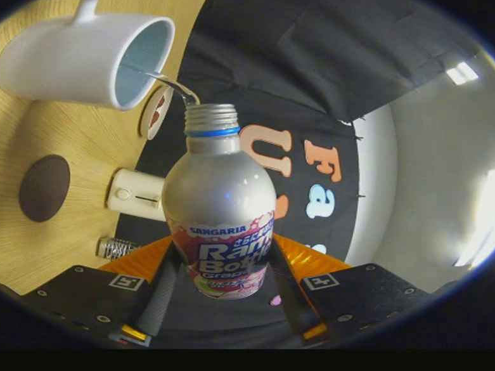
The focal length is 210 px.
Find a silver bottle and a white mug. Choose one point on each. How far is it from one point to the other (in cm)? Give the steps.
Silver bottle: at (218, 193), depth ~ 9.1 cm
White mug: at (83, 57), depth ~ 6.4 cm
Offset in the image plane ~ 9.0 cm
Depth offset = 9.1 - 6.4 = 2.7 cm
Total distance = sqrt(offset in the image plane**2 + depth offset**2) = sqrt(9.0**2 + 2.7**2) = 9.4 cm
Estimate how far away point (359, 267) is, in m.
0.072
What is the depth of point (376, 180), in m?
1.193
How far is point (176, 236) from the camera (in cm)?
10.6
